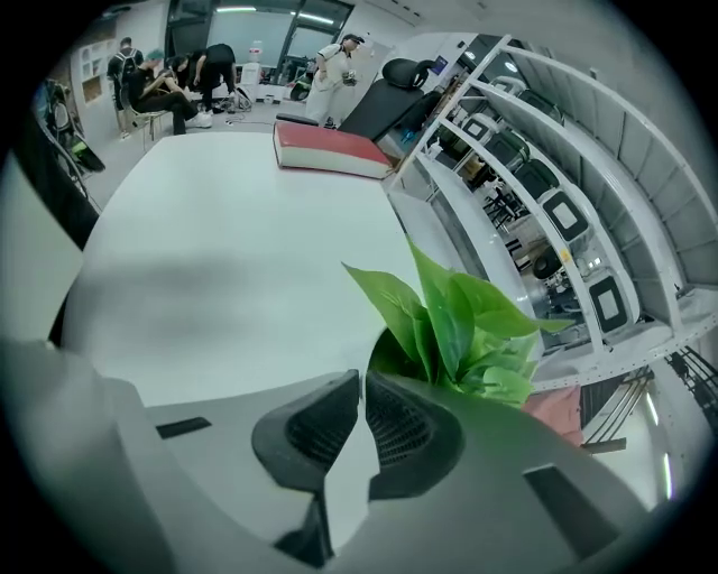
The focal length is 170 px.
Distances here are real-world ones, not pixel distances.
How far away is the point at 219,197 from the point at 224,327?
0.699 feet

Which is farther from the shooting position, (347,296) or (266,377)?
(347,296)

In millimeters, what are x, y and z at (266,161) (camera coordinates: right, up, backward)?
(-199, 265, -281)

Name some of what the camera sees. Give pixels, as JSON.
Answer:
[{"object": "leaves", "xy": [460, 326]}]

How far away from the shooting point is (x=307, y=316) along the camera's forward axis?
20.2 cm

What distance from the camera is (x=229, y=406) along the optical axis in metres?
0.126

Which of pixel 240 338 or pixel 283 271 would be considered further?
pixel 283 271

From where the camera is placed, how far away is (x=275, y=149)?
0.309 metres

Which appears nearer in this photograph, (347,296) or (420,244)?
(347,296)

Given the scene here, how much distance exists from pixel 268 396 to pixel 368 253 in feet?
0.810

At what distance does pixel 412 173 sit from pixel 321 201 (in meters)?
2.388

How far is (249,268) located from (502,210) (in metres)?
3.864

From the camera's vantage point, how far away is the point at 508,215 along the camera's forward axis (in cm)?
243.3

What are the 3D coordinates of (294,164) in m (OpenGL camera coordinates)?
(-0.137, 0.255, -0.290)

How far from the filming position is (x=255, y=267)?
19.7 centimetres

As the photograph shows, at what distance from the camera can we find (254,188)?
242 millimetres

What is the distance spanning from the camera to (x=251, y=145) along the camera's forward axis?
28.7 centimetres

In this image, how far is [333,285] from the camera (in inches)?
9.23
